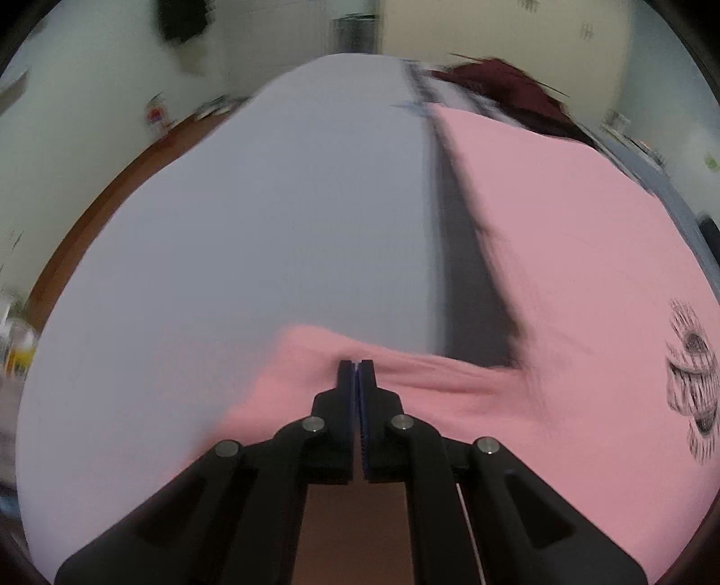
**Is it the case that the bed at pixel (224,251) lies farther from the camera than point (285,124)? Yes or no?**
no

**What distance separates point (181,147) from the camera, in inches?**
48.1 in

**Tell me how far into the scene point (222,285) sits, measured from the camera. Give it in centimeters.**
16.5 cm

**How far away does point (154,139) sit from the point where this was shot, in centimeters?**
115.4 cm

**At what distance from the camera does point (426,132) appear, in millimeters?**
309 mm

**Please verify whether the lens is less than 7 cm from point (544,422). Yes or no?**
no

